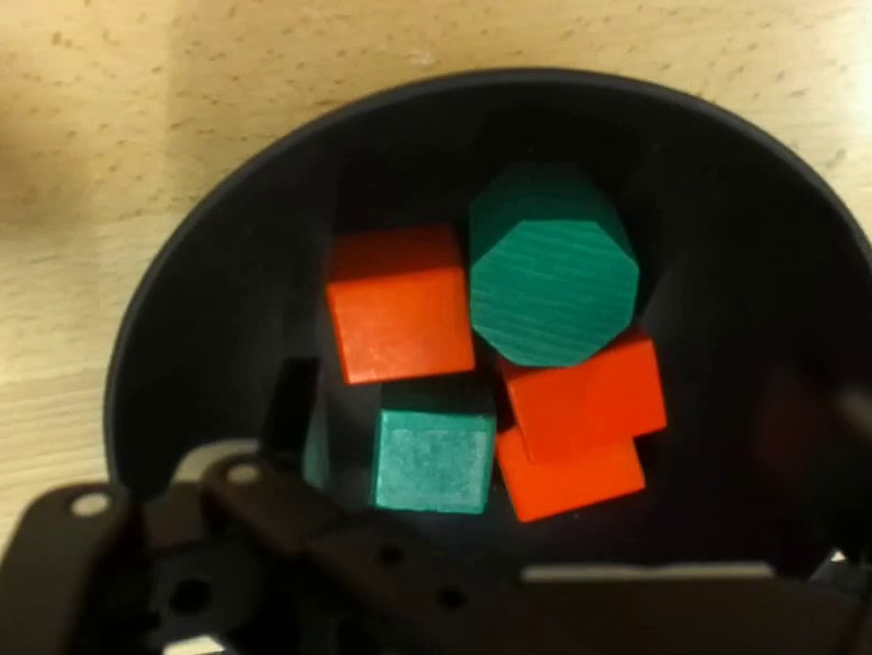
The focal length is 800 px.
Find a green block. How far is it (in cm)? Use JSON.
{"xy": [556, 272], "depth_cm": 17.0}
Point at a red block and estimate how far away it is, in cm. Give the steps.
Pixel: (589, 406)
Opposite edges: (514, 414), (659, 379)
Size in pixels = √((659 − 514)² + (414 − 379)²) = 149 px
Physical size ≈ 3.6 cm
Distance from the camera = focal length × physical size / size in pixels = 800 × 3.6 / 149 = 19.3 cm
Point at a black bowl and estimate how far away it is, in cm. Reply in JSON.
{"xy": [763, 283], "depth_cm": 18.6}
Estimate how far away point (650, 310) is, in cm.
21.6
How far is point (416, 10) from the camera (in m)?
0.19
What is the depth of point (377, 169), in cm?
19.0
